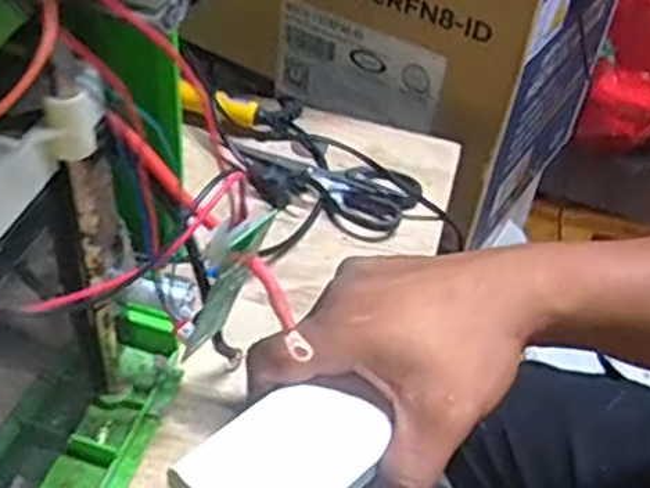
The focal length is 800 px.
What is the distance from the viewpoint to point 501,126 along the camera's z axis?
2.006 feet

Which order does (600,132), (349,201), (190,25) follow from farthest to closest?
1. (600,132)
2. (190,25)
3. (349,201)

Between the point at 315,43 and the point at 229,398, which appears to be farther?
the point at 315,43

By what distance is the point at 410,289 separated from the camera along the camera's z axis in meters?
0.372

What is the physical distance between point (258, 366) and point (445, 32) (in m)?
0.313

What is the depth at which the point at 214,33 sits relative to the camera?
0.704 metres

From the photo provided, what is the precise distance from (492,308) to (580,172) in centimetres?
87.2

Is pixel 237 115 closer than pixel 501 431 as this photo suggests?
Yes

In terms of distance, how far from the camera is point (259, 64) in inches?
27.24

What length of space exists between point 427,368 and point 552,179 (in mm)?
912

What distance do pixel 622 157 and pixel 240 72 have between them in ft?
2.200

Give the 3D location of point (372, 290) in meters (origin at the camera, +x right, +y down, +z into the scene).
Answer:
(0.022, 0.022, 0.381)

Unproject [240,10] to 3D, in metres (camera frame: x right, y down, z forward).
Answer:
(-0.072, -0.198, 0.673)

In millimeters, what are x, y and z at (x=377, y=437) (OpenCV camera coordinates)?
(24, 89, 366)

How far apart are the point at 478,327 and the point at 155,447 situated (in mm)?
169

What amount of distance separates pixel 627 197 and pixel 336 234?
0.815 m

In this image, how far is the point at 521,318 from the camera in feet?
1.224

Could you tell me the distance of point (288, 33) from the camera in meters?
0.658

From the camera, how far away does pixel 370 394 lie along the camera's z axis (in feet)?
1.225

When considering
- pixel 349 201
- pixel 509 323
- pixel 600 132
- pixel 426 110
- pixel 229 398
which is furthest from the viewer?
pixel 600 132

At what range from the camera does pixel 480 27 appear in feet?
1.849

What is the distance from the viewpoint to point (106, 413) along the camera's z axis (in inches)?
15.73

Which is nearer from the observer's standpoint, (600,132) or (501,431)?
(501,431)
